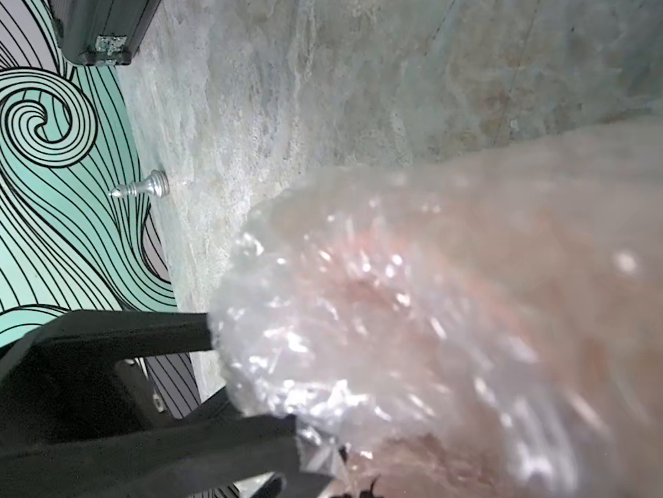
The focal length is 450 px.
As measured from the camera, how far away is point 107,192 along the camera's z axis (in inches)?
25.08

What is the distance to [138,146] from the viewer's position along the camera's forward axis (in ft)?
1.878

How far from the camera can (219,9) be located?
30.5 cm

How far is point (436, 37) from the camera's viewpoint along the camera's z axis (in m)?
0.169

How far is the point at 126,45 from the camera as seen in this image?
443 millimetres

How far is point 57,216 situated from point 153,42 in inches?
11.86

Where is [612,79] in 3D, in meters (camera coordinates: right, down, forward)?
(0.078, -0.044, 0.124)

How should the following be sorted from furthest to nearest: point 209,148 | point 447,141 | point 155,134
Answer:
1. point 155,134
2. point 209,148
3. point 447,141

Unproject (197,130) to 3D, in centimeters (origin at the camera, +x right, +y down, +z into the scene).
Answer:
(-11.2, -9.3, 38.8)

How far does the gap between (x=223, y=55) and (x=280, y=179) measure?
97mm

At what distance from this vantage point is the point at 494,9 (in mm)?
149

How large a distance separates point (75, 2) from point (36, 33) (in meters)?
0.286

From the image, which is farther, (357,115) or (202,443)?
(357,115)

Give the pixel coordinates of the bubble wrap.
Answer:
[306, 347]

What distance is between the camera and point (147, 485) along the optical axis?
91 millimetres

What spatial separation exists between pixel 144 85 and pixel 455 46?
409 mm

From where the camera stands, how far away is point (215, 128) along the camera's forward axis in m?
0.354

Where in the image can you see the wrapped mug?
[633,410]

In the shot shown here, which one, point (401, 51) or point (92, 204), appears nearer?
point (401, 51)
